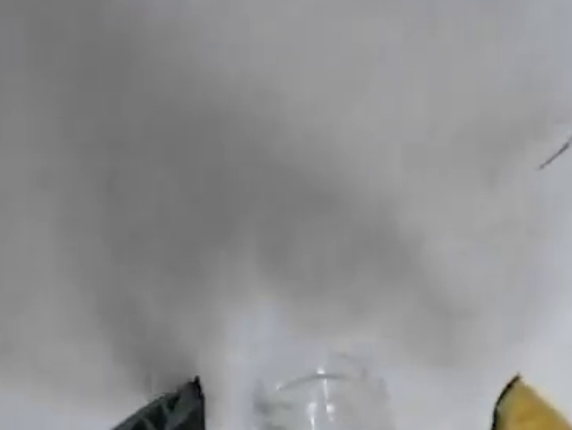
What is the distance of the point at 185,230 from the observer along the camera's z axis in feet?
0.40

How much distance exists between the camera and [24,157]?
0.11m

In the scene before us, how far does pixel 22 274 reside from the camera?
116 millimetres

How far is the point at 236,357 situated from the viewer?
5.01 inches

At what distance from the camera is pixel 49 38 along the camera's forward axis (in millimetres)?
110

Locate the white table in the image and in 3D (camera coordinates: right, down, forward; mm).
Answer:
(66, 80), at (-34, -21, 111)

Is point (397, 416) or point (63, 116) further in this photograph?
point (397, 416)

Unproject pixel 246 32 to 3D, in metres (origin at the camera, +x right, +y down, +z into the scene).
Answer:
(-0.006, -0.029, 0.116)

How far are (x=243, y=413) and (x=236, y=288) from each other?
0.03m

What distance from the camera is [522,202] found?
5.26 inches

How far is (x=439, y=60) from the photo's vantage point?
0.409 feet

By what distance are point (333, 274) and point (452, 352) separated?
0.098ft

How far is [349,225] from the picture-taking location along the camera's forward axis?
0.13 m

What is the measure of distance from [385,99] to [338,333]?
0.04m

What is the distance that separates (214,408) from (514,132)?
0.07 m

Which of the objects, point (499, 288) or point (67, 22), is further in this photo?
point (499, 288)

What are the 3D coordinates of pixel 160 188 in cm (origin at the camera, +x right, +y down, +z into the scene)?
(-2.1, -0.4, 11.7)
